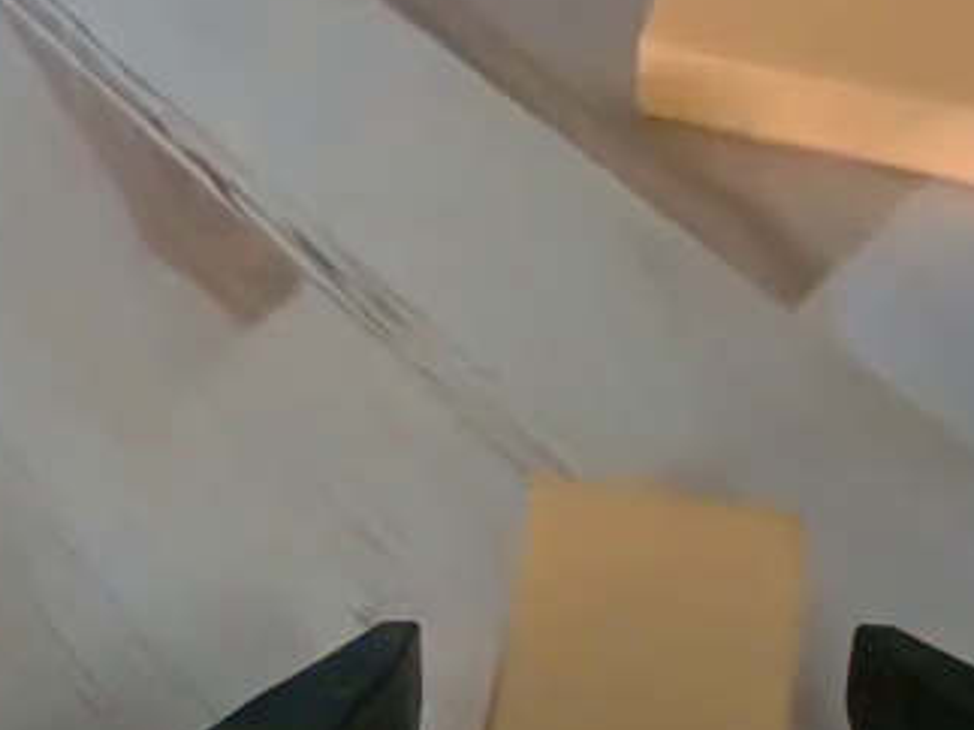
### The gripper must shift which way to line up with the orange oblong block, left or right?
Right

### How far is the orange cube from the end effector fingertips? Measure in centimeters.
Approximately 1.3 centimeters

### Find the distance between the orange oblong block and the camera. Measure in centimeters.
Approximately 13.6 centimeters

